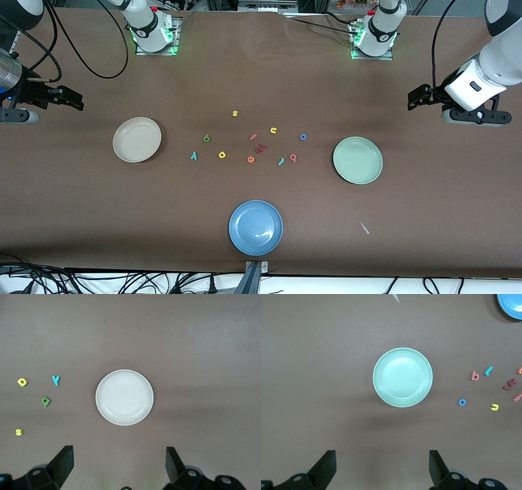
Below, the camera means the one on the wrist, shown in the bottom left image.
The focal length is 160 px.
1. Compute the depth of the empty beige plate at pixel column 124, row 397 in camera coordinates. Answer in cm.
Approx. 56.1cm
